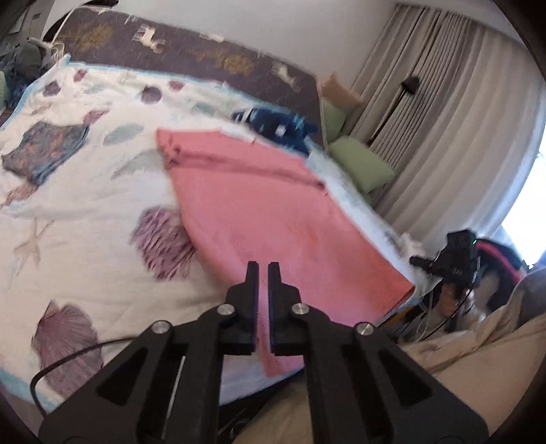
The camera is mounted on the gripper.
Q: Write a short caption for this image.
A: Pink garment spread out on a bed
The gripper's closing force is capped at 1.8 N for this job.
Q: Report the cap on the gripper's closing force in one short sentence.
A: The gripper's closing force is capped at 1.8 N.
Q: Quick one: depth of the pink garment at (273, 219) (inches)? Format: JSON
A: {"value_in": 12.5}
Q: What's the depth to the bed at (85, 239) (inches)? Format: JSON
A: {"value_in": 7.2}
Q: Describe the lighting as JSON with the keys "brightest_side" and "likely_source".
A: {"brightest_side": "right", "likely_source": "daylight by the curtains"}
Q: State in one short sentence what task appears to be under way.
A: Someone seems to be folding or laying out a pink garment on a bed using hand-held grippers.
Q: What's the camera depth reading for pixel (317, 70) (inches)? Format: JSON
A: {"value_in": 55.2}
